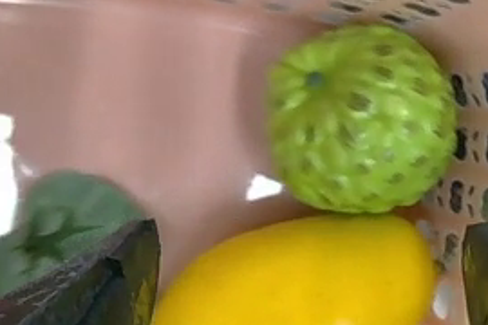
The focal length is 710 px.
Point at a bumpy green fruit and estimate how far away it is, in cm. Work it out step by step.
Position in the image: (362, 112)
Opposite edges: (270, 119), (456, 119)
Size in pixels = 456 - 270 = 186 px
Physical size ~ 7.1 cm
Depth = focal length * physical size / size in pixels = 710 * 7.1 / 186 = 27.1 cm
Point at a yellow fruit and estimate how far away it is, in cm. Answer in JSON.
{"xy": [299, 306], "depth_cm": 26.5}
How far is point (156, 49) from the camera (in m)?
0.30
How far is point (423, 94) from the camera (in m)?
0.26
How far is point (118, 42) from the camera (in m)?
0.29
